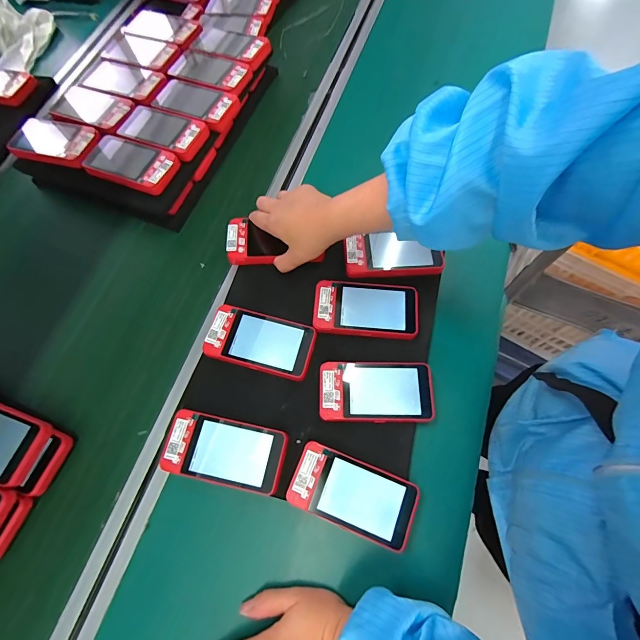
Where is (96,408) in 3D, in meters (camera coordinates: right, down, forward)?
(-0.263, 0.104, 0.431)

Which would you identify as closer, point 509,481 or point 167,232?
point 509,481

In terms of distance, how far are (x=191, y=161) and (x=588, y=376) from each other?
53.6 cm

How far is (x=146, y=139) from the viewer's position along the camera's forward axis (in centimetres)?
50.1

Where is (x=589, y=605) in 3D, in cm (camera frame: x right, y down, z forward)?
(19.8, 21.0, 26.9)

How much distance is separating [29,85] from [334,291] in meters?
0.610

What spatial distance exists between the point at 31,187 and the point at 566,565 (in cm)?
77.8

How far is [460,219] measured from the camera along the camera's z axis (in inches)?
11.03

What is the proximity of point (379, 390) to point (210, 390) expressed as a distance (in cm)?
19.4

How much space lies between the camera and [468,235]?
0.294 m

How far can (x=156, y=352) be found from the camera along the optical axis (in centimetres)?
47.2

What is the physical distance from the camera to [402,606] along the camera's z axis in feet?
0.845

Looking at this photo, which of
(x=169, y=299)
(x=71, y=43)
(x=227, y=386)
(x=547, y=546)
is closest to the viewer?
(x=547, y=546)

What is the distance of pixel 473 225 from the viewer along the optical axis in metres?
0.285

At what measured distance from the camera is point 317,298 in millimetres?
428

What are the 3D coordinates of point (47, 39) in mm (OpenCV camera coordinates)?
(-474, -488, 637)

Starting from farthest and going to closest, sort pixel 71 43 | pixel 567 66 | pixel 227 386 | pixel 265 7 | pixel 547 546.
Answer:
pixel 71 43 > pixel 265 7 > pixel 227 386 > pixel 547 546 > pixel 567 66

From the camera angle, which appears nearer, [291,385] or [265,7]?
[291,385]

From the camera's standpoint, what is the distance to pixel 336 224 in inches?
14.82

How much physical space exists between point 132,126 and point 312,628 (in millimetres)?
617

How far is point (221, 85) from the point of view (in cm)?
52.4

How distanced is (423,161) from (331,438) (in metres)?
0.280

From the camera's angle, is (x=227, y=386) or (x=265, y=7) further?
(x=265, y=7)
